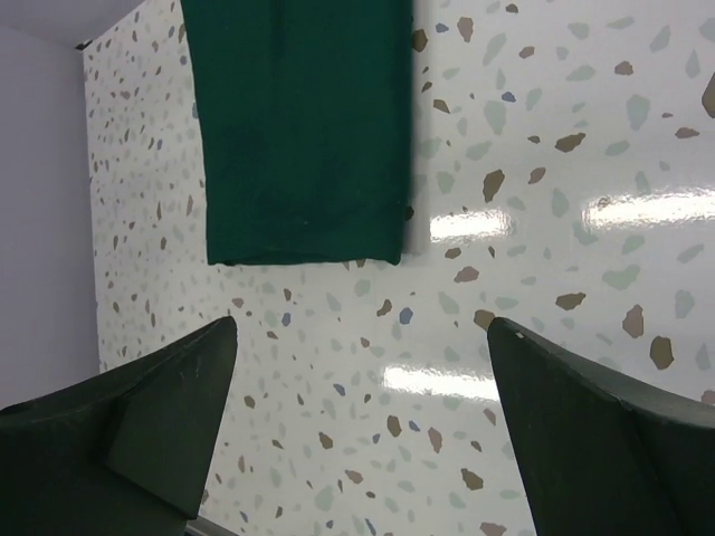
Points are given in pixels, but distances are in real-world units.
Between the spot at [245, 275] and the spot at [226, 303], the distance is 5 centimetres.
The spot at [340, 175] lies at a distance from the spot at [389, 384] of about 18 centimetres.
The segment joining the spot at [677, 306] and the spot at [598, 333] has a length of 5 centimetres.
